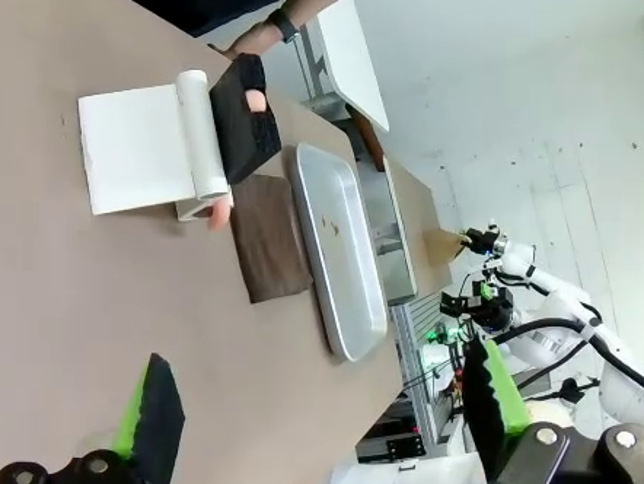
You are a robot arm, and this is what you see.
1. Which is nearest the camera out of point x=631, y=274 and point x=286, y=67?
In the depth comparison of point x=631, y=274 and point x=286, y=67, the closer one is point x=286, y=67.
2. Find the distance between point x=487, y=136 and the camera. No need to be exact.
The camera sees point x=487, y=136 at a depth of 4.1 metres.
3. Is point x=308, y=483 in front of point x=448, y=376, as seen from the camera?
yes
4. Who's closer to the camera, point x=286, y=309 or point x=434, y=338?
From the camera's viewpoint, the closer of point x=286, y=309 and point x=434, y=338 is point x=286, y=309.
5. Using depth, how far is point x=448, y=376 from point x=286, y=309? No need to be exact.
Taking depth into account, point x=448, y=376 and point x=286, y=309 are 1.8 metres apart.
